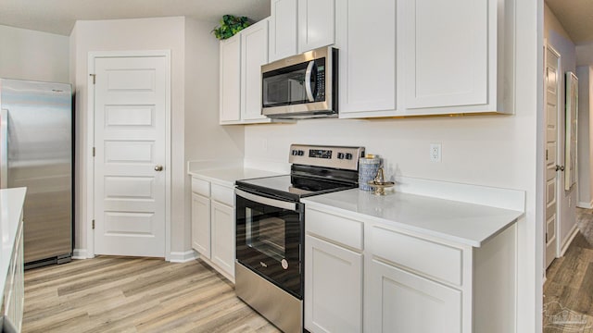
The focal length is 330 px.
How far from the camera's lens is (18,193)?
1.99m

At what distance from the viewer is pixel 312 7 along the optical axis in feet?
7.18

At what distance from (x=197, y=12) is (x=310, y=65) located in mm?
1563

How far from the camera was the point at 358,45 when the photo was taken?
190cm

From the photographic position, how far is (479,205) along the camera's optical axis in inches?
65.8

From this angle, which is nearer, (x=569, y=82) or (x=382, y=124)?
(x=382, y=124)

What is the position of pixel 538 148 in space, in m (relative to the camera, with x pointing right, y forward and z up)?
(1.13, 1.53, 0.08)

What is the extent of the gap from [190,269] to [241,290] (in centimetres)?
82

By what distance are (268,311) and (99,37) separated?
3026 mm

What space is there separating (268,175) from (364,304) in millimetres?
1554

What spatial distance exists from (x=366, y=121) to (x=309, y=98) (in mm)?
426

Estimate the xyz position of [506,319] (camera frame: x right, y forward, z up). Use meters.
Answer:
(0.99, 1.54, -0.72)

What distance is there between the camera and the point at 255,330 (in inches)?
81.7

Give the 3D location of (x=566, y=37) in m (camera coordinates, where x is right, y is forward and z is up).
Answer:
(3.07, 3.72, 1.47)

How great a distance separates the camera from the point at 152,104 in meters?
3.19

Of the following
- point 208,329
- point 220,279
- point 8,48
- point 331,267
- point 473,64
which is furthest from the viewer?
point 8,48

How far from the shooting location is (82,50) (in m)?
3.21

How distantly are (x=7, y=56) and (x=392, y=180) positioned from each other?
4.03 metres

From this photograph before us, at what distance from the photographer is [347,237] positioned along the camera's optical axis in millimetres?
1601

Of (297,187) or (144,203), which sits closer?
(297,187)

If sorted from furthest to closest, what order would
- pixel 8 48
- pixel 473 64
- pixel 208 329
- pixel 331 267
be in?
pixel 8 48
pixel 208 329
pixel 331 267
pixel 473 64

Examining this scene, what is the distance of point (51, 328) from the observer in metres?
2.08

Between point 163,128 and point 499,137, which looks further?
point 163,128
